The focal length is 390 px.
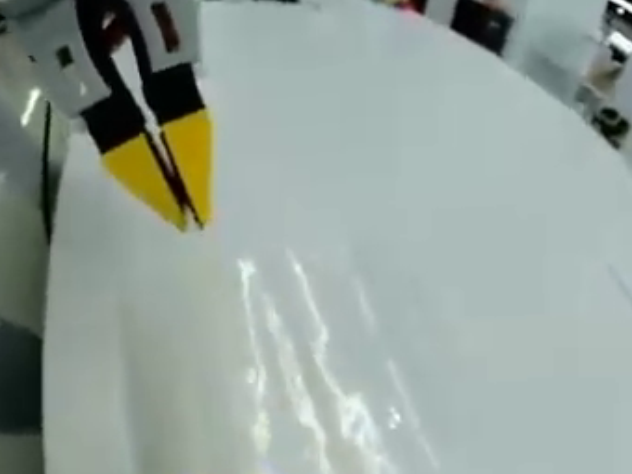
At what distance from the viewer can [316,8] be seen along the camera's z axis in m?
1.027

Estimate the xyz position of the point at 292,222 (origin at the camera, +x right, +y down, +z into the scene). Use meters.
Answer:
(-0.018, -0.012, 0.309)

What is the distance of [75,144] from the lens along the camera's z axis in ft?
1.121

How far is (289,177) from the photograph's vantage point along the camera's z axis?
35.1cm

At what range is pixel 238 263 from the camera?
10.50 inches

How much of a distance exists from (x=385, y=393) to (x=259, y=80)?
1.435ft

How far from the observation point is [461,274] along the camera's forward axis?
1.014ft

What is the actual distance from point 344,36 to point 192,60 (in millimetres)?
753

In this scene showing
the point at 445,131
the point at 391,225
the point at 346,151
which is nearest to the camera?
the point at 391,225

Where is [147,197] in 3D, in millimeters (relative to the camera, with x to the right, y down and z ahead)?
(-70, -18, 154)

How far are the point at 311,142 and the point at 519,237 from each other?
0.778ft

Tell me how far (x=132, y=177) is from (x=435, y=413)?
0.691 ft

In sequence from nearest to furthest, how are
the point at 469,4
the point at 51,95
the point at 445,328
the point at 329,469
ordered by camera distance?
the point at 51,95 → the point at 329,469 → the point at 445,328 → the point at 469,4

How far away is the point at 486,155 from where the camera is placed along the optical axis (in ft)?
1.609

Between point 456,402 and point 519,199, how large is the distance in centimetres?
29.7

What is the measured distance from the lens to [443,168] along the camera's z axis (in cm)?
42.9

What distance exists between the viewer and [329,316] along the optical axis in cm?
25.1

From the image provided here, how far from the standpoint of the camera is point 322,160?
1.253 ft

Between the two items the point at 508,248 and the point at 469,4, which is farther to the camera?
the point at 469,4

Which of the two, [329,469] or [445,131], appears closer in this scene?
[329,469]

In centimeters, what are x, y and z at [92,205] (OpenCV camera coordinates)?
(-17.8, -3.0, 28.0)

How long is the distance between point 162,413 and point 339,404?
0.323ft
